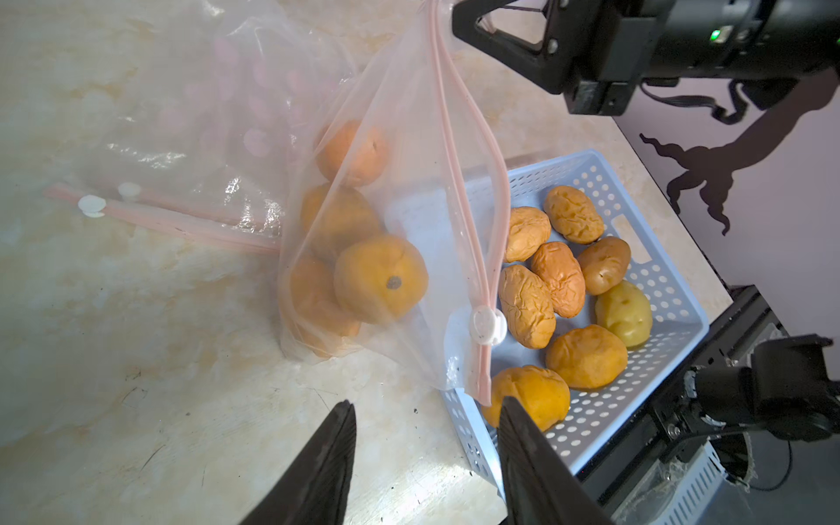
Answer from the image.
the basket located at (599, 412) left or right of hand ... right
approach-axis distance from the jaw tips to the basket ... 12.2 cm
